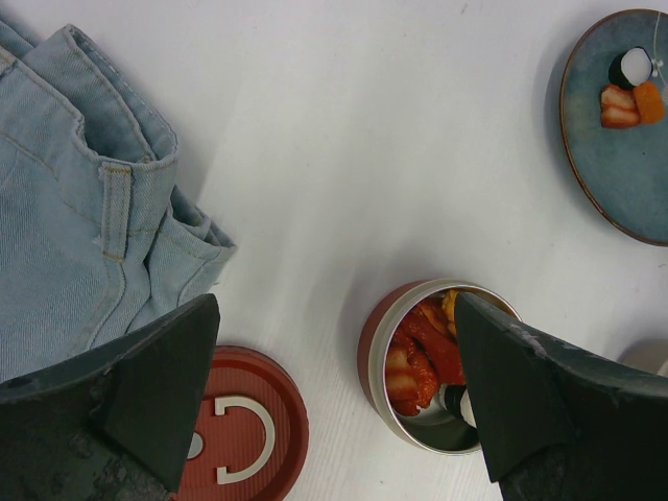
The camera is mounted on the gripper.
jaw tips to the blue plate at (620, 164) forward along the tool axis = 208 mm
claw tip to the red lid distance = 170 mm
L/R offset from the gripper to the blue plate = Right 257 mm
